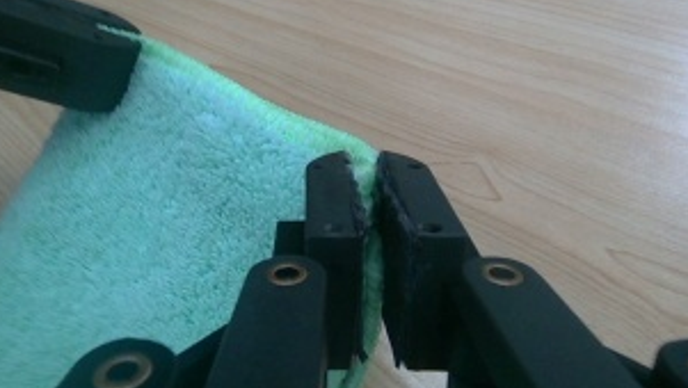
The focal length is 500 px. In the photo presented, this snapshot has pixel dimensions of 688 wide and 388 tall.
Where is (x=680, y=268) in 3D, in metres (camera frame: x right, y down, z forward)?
(0.106, 0.023, 0.163)

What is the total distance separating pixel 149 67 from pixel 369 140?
0.320ft

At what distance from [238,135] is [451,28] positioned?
6.75 inches

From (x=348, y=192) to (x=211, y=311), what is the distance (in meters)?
0.046

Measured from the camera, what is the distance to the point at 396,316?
0.082 meters

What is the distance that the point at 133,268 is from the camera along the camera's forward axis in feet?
0.406

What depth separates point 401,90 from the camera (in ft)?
0.739

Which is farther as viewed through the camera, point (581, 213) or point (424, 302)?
point (581, 213)

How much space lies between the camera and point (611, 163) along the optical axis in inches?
7.47

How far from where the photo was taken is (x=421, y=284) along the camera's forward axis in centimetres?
7.5

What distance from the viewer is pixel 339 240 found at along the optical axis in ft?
0.242

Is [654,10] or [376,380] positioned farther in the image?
[654,10]

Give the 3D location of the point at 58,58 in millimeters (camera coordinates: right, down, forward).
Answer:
(-75, -36, 124)

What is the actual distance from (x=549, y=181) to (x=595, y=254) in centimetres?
3.2

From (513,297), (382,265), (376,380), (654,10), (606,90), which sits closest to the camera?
(513,297)

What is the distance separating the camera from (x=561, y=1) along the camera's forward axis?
0.256m

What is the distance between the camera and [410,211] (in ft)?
0.260

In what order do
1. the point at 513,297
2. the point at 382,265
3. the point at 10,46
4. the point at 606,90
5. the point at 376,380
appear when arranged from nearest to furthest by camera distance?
the point at 513,297 → the point at 382,265 → the point at 10,46 → the point at 376,380 → the point at 606,90

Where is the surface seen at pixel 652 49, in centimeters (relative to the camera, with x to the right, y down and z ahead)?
(13.9, -6.6, 22.6)

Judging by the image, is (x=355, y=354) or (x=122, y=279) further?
(x=122, y=279)

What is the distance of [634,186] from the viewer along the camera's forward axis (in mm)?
183

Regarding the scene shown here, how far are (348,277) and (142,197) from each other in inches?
3.28

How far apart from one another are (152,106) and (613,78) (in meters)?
0.191
